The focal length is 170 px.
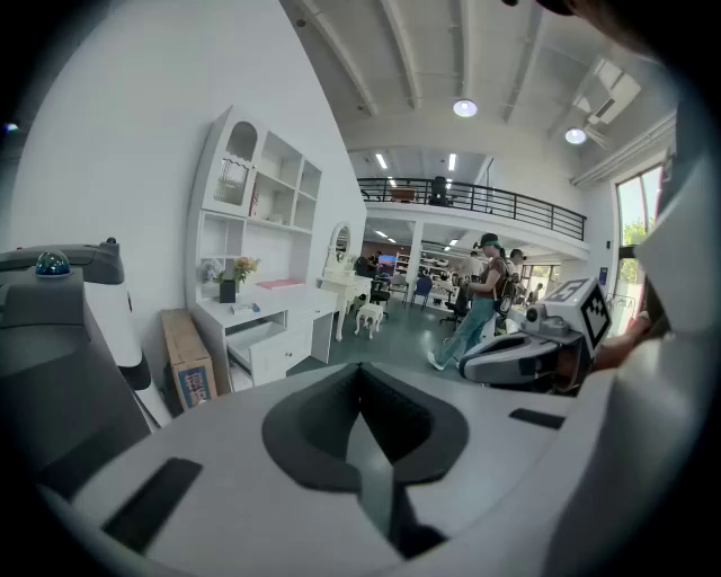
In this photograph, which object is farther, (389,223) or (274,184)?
(389,223)

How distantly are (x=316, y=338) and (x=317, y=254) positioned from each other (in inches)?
41.02

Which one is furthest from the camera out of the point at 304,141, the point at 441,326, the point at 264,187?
the point at 441,326

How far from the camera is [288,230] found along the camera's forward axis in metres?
1.441

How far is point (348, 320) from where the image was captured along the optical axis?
2831mm

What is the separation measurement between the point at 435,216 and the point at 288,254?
4.223 m

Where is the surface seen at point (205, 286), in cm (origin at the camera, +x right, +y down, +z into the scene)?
(-90.9, 0.9, 80.9)

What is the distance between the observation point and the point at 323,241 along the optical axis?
2163 mm

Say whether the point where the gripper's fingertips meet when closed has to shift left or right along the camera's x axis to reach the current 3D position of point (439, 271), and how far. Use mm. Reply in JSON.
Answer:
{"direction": "right", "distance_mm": 2200}

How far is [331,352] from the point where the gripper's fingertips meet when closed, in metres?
1.907

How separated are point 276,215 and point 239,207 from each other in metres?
0.381

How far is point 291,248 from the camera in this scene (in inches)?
65.22

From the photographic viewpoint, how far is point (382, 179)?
4.728 meters

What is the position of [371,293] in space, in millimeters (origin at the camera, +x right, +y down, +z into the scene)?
(224, 149, 3023)

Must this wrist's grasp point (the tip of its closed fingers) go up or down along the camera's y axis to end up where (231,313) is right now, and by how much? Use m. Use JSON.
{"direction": "down", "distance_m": 0.090}

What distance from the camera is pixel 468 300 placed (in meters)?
3.018

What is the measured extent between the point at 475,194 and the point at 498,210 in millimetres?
778

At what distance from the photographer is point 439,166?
4143mm

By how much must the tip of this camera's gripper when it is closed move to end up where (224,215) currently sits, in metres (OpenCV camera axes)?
(-0.783, -0.456, 0.684)

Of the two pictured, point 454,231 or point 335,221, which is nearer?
point 335,221

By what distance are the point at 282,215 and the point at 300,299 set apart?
0.726m

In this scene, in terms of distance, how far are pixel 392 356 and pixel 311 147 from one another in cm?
262.4

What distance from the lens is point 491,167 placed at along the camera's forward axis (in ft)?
11.835

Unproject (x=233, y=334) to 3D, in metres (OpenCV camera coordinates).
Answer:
(-0.668, 0.262, 0.772)

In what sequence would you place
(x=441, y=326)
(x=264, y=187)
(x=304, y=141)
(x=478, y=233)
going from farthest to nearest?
1. (x=478, y=233)
2. (x=441, y=326)
3. (x=304, y=141)
4. (x=264, y=187)

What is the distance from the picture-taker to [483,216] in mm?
3833
